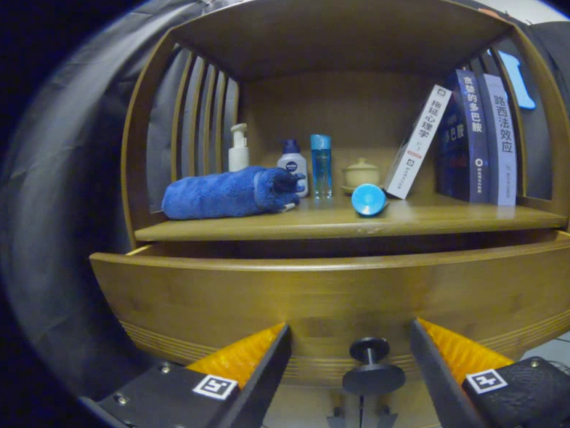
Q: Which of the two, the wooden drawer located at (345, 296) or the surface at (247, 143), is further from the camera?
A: The surface at (247, 143) is more distant.
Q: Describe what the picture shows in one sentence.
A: A two-fingered gripper is in front of a wooden cabinet with a partly open drawer, below a shelf holding a blue towel, bottles, a small lidded cup and several books.
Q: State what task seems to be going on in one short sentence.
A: The gripper seems to be opening or closing the wooden drawer.
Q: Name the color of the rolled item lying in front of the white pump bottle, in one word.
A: Blue
